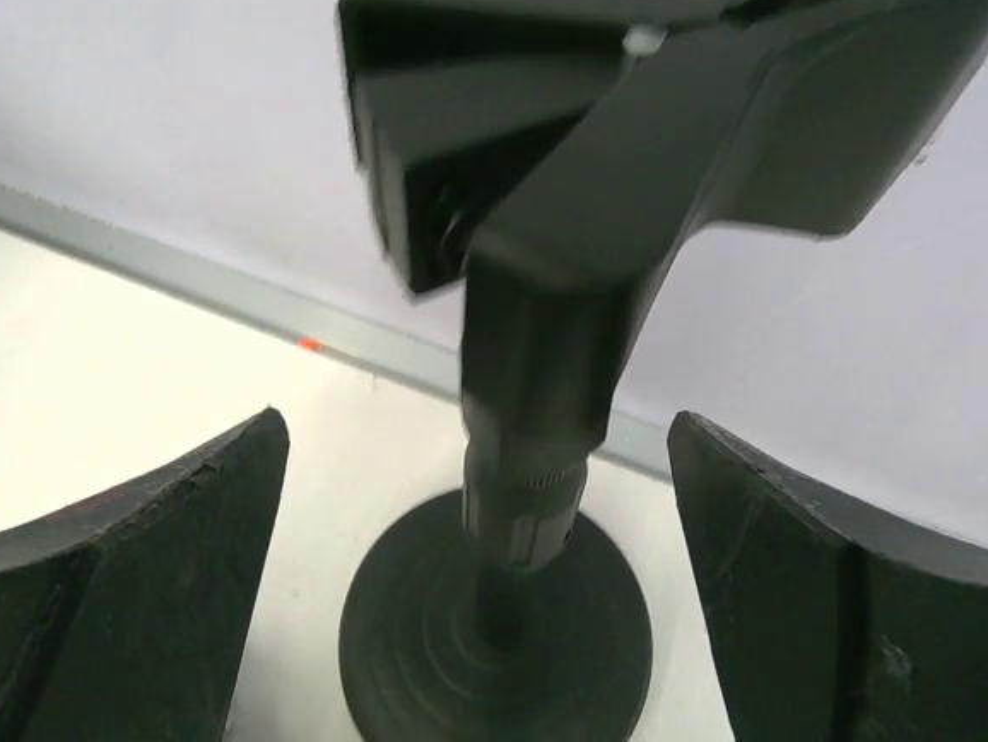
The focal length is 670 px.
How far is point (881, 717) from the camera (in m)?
0.072
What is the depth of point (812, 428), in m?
0.274
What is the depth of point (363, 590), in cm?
23.6
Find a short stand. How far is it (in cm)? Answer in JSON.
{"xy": [457, 648], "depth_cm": 21.9}
